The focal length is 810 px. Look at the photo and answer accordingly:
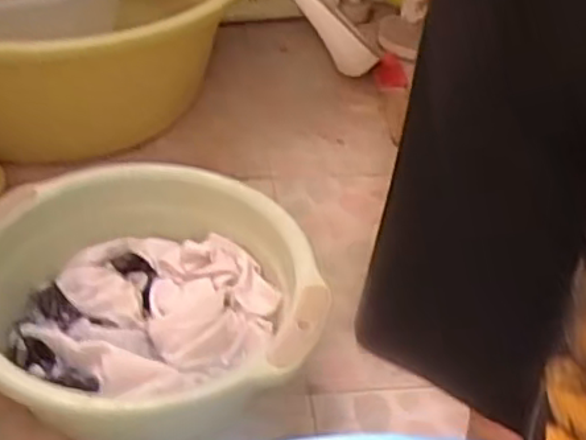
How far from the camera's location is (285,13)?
3.930 feet

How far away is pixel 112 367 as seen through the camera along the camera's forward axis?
2.009 feet

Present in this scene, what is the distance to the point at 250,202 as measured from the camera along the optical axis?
71.0 cm

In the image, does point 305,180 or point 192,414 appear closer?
point 192,414

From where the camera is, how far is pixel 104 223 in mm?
723

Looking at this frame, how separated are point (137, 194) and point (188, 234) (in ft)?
0.189

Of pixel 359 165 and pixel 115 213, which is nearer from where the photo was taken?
pixel 115 213

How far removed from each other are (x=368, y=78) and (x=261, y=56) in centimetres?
15.7

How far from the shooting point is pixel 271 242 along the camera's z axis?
0.698 meters

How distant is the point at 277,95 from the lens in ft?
3.379

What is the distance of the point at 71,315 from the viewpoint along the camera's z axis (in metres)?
0.666

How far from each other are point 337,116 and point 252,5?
10.98 inches

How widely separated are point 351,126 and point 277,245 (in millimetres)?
330

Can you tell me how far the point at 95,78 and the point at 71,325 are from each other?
0.797 ft

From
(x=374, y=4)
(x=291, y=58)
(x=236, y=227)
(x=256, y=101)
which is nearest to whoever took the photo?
(x=236, y=227)

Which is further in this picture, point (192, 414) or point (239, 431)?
point (239, 431)

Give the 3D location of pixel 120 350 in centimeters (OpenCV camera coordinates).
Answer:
(-13.2, 10.0, 62.4)

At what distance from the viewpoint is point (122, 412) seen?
52.8 cm

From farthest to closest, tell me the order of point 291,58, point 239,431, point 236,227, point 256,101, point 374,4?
point 374,4, point 291,58, point 256,101, point 236,227, point 239,431

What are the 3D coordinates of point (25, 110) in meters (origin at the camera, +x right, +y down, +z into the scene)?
(-0.254, -0.104, 0.770)

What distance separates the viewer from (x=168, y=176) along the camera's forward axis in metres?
0.720

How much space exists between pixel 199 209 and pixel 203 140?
0.792ft

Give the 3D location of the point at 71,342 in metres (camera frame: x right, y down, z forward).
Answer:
(-0.171, 0.095, 0.628)
